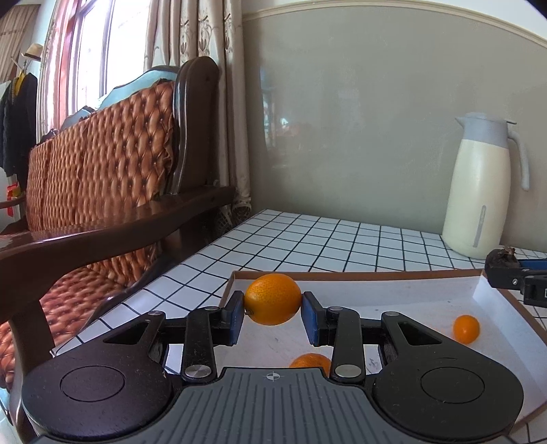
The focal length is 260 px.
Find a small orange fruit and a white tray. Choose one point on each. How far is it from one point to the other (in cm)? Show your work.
Small orange fruit: pixel (272, 299), depth ≈ 14.0 cm
White tray: pixel (434, 298), depth ≈ 27.5 cm
Gap in the image plane ≈ 21.0 cm
Depth gap = 27.5 - 14.0 = 13.5 cm
Distance = √(gap in the image plane² + depth gap²) = √(21.0² + 13.5²) = 25.0 cm
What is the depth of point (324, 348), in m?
0.233
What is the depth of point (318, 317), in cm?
10.5
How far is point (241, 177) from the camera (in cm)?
66.1
